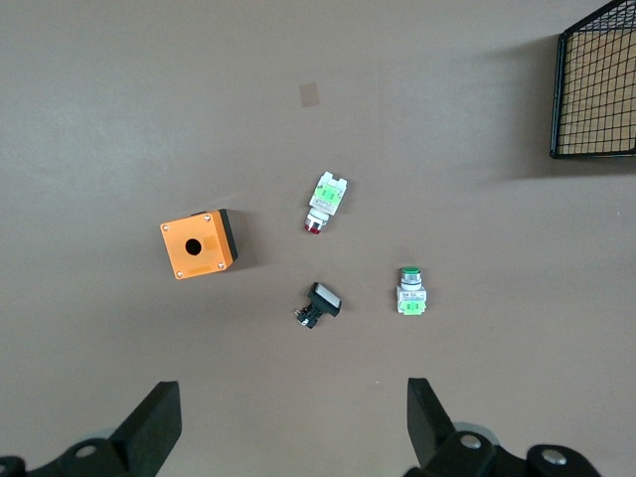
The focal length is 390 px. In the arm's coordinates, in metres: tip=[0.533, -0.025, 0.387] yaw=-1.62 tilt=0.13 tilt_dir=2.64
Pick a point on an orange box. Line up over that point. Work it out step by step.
Orange box: at (200, 240)
Spot straight below the gripper: (329, 230)
Offset right in the image ≈ -0.164 m
Offset up in the image ≈ -0.001 m
Image right, in the arm's axes = (cos(yaw), sin(yaw)) = (cos(-1.62), sin(-1.62)) = (-0.049, -0.999)
Image up, in the arm's axes = (-sin(yaw), cos(yaw)) = (0.999, -0.049)
Move = offset right × image right + offset up × image up = -0.164 × (-0.049, -0.999) + (-0.001) × (0.999, -0.049) = (0.007, 0.164) m
Goal = tip + move = (0.533, -0.025) + (0.007, 0.164) = (0.540, 0.139) m
Length of the move = √(0.007² + 0.164²) = 0.164 m
Lined up before moving (within 0.02 m)? 0.164 ≥ 0.02, so no
